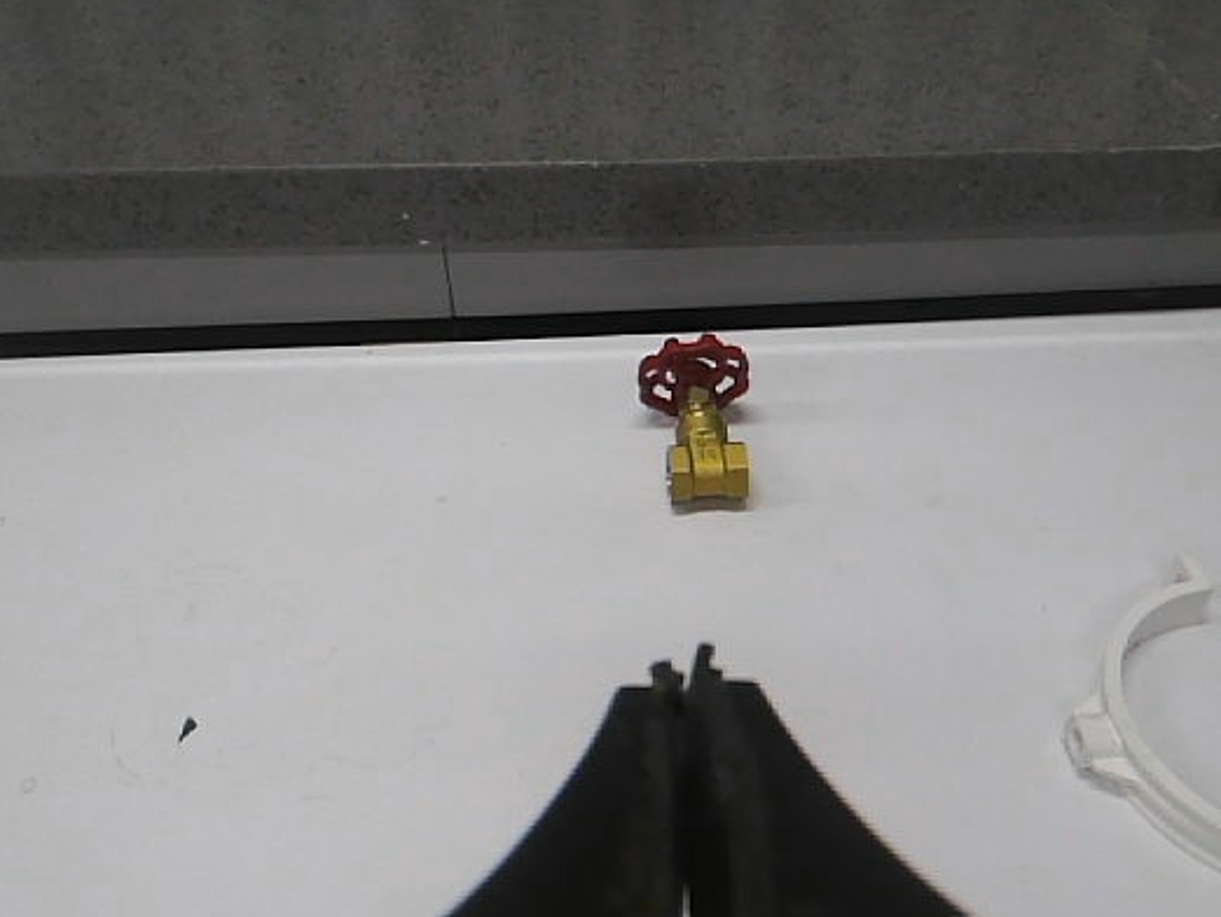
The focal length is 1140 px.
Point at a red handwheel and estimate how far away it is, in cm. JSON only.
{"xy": [712, 366], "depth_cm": 51.4}
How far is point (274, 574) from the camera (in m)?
0.464
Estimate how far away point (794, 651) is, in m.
0.438
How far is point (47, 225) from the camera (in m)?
0.523
